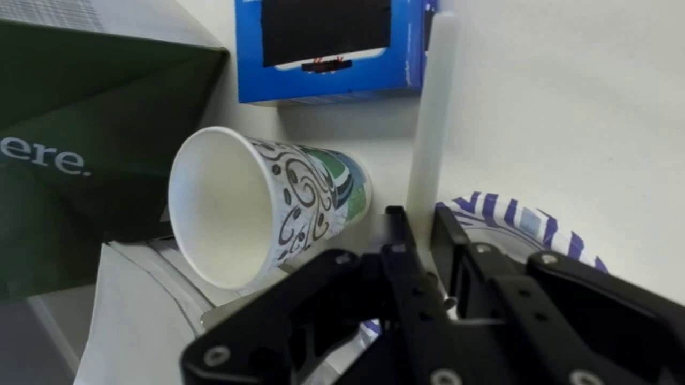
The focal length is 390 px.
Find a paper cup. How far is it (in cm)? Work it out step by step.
Pixel: (267, 195)
Endpoints: (224, 127), (298, 253)
Size in the image = sqrt((298 - 224)^2 + (253 - 127)^2) = 146 px
True size ≈ 7.7 cm
Distance = focal length * true size / size in the image = 390 * 7.7 / 146 = 20.6 cm
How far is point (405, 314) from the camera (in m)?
0.089
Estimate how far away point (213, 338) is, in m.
0.087
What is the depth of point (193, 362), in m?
0.079
